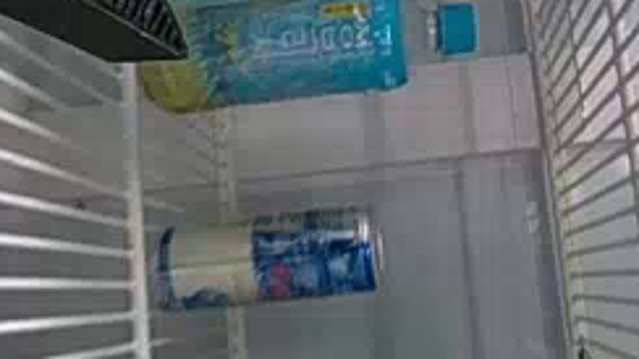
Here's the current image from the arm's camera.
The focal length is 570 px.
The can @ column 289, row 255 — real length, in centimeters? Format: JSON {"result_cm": 12.7}
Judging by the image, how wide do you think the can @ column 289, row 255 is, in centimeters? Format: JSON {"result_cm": 4.8}
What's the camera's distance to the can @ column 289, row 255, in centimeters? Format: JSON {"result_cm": 31.8}
